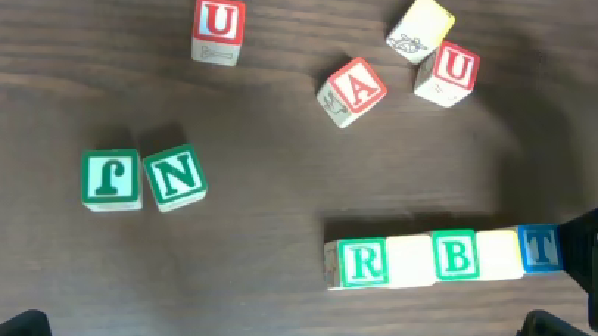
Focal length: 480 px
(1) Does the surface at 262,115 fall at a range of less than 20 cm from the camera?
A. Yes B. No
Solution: B
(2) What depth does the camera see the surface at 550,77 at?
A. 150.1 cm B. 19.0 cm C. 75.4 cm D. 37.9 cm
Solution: D
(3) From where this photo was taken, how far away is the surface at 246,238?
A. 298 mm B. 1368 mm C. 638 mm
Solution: A
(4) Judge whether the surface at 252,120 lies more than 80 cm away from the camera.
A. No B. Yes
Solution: A
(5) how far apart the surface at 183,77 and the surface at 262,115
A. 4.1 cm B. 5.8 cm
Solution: B
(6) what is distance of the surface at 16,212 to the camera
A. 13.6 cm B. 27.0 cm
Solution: B
